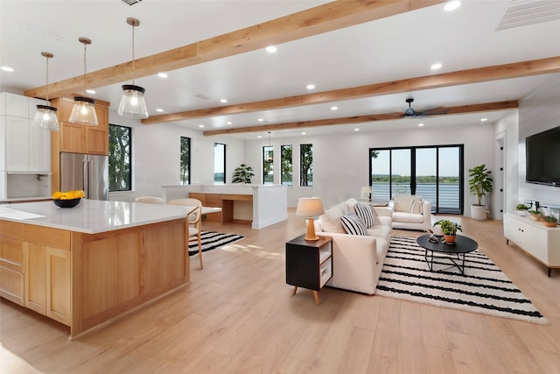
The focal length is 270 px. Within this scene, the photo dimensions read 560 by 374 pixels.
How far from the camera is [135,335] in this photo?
85.1 inches

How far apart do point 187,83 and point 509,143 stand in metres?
7.41

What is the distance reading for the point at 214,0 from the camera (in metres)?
2.43

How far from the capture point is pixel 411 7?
218cm

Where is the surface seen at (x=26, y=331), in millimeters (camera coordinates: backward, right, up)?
(-2209, -2109, -1202)

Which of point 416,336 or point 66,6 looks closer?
point 416,336

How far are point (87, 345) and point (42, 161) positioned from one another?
4.42 m

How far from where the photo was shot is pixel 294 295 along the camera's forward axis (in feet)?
9.41

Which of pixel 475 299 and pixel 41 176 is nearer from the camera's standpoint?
pixel 475 299

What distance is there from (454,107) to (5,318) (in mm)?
8204

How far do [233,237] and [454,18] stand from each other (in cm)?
479

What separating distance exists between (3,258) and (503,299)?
509 cm

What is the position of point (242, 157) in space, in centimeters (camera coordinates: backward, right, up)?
(-1155, -162, 130)

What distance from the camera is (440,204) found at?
8734mm

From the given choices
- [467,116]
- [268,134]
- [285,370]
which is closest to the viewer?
[285,370]

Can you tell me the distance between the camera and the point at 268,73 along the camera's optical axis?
419 centimetres

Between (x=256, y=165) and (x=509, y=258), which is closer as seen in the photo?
(x=509, y=258)

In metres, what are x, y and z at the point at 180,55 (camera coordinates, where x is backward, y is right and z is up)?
(-3.25, -1.22, 1.61)

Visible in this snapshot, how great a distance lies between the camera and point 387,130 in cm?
914

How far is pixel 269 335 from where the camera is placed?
2162mm

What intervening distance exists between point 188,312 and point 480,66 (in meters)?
4.98

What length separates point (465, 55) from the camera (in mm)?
3535

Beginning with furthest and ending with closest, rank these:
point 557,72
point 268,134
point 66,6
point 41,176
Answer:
point 268,134 → point 41,176 → point 557,72 → point 66,6
